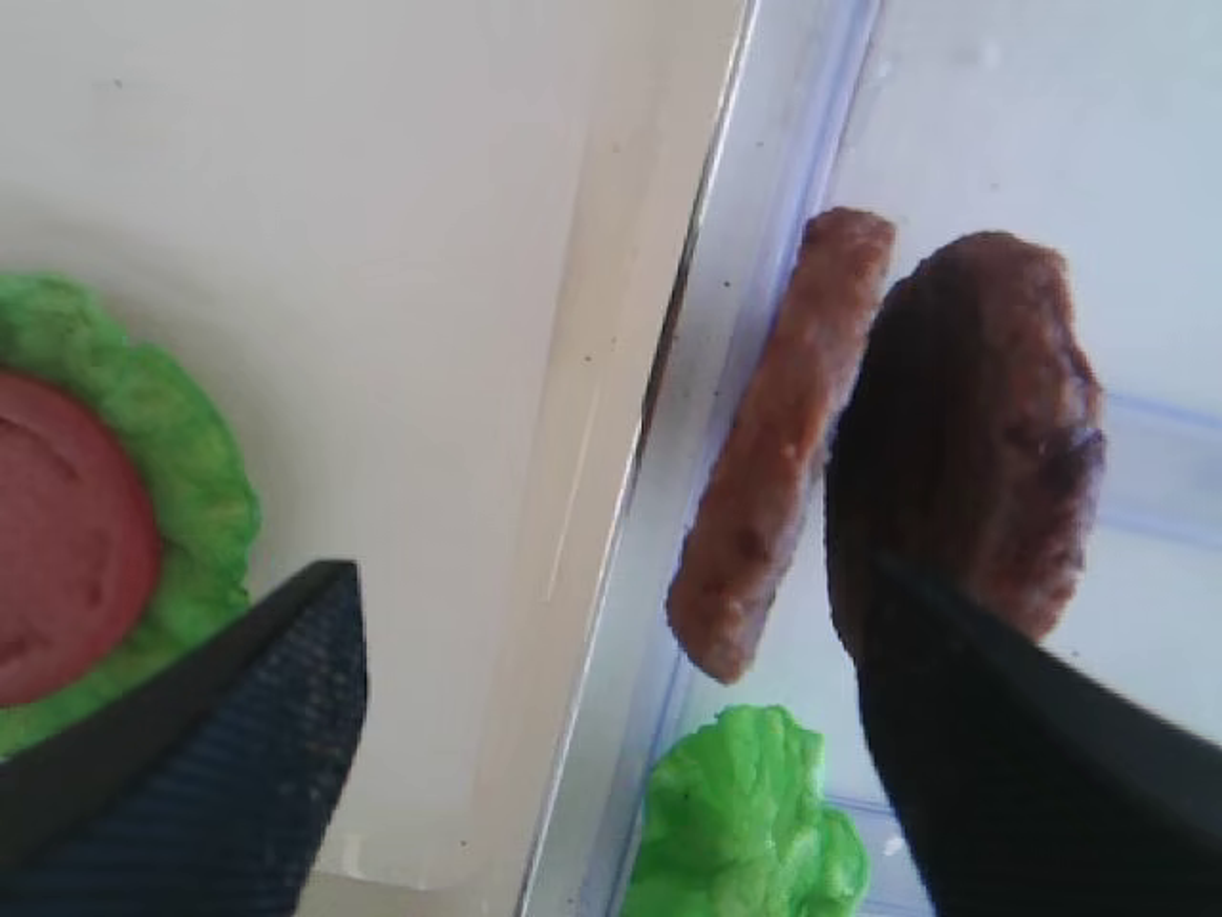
How wide does the meat patty @ (x=739, y=543) measure? Use a full sentence.
The width of the meat patty @ (x=739, y=543) is 0.014 meters.

How far away from the viewer does the red tomato slice sit? Use a full sentence.
The camera is separated from the red tomato slice by 0.204 meters.

how long the meat patty @ (x=739, y=543) in real life
Use a full sentence.
Measured along its longest side, the meat patty @ (x=739, y=543) is about 0.078 meters.

distance from camera to the meat patty @ (x=739, y=543)? Use a full sentence.
The meat patty @ (x=739, y=543) sits 0.138 meters from the camera.

